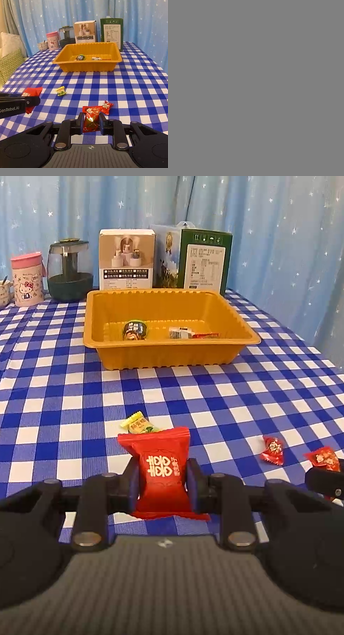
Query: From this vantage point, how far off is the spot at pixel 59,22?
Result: Around 36.4 inches.
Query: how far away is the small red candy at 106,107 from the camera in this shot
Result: Around 10.1 inches.
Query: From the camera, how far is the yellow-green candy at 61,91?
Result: Around 13.2 inches.
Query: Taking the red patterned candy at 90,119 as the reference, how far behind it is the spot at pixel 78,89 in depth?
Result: Around 8.7 inches.
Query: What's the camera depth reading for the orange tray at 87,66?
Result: Around 16.1 inches.
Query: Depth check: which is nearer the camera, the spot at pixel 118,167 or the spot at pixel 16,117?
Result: The spot at pixel 118,167.
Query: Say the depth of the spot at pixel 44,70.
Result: Around 19.6 inches.
